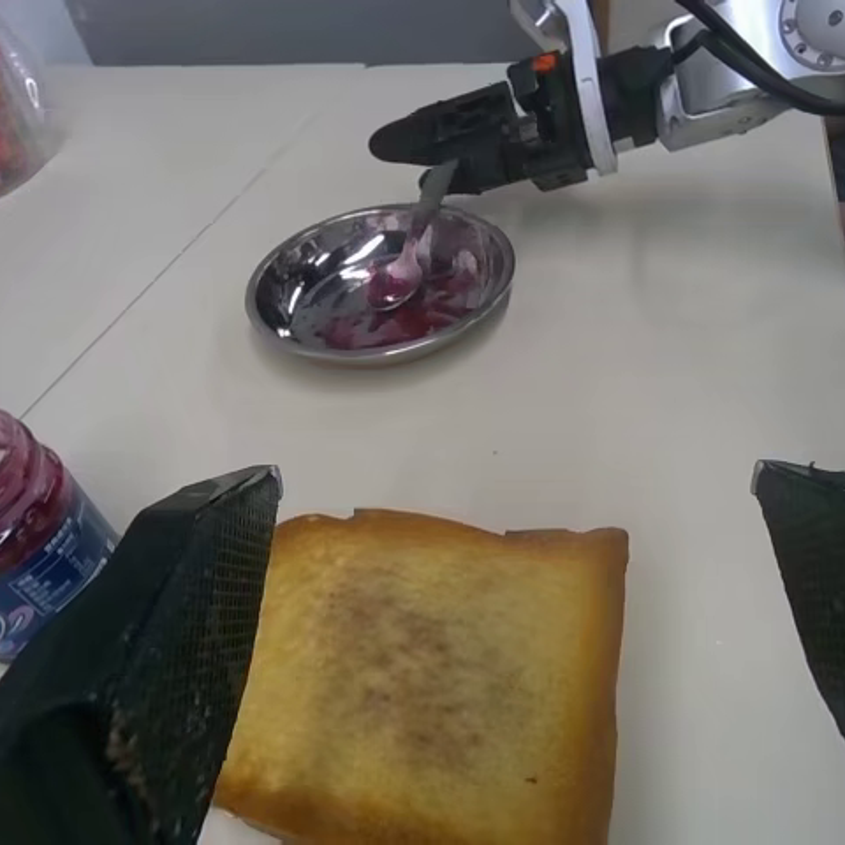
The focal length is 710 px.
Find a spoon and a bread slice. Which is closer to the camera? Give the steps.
Spoon: at (395, 286), depth ~ 38.1 cm
Bread slice: at (430, 705), depth ~ 20.1 cm
Depths: 20.1 < 38.1
Closer to the camera: bread slice
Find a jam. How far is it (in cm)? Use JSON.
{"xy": [2, 537], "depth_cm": 20.6}
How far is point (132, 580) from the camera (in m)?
0.065
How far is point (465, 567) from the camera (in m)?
0.232
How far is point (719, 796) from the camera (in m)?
0.194
